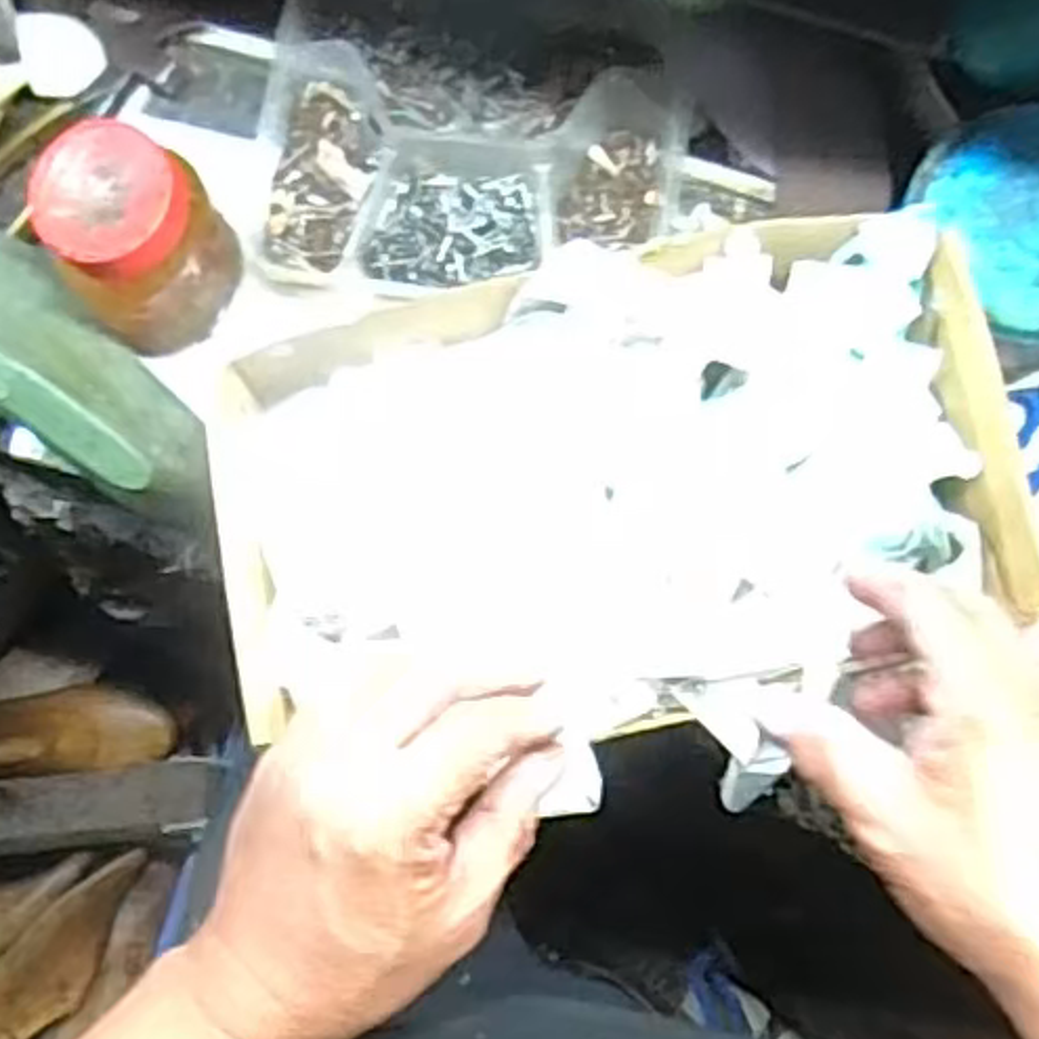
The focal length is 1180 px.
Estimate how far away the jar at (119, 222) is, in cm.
58.4
